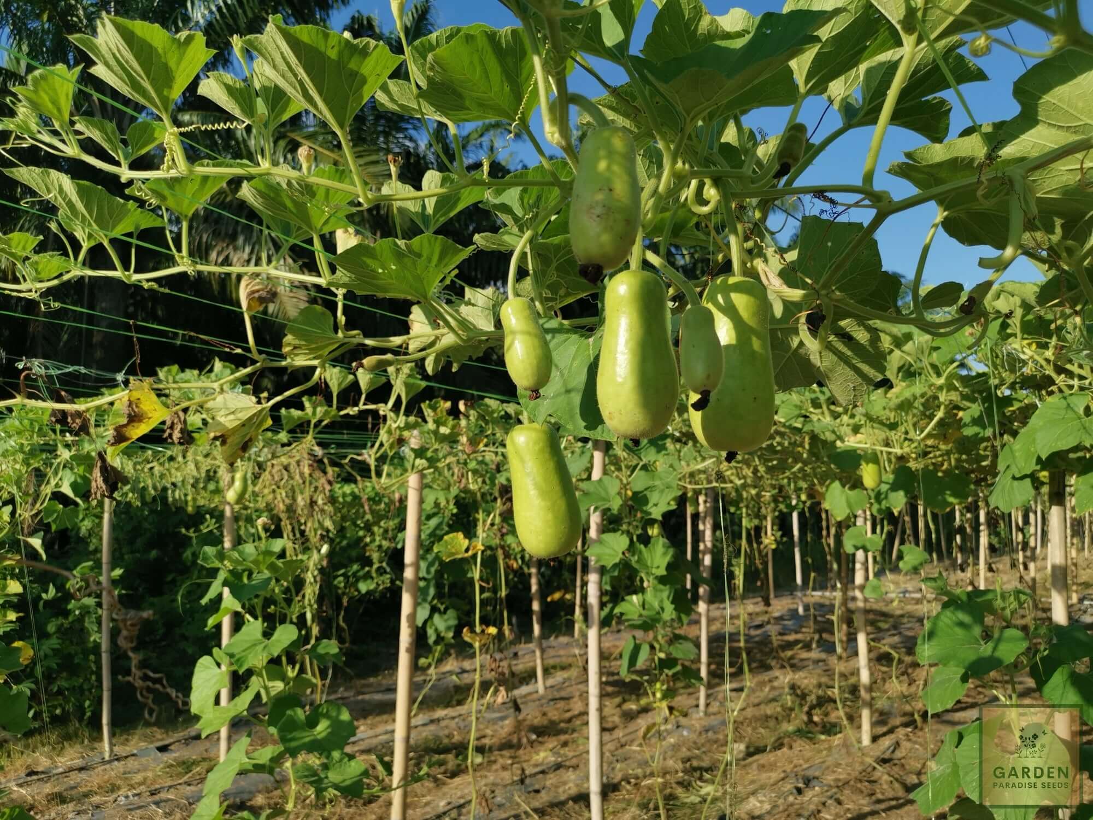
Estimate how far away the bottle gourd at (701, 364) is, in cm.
60.8
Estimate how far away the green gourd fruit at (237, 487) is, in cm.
226.8
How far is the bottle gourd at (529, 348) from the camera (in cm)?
71.2
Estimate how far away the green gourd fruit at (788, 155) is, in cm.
85.1
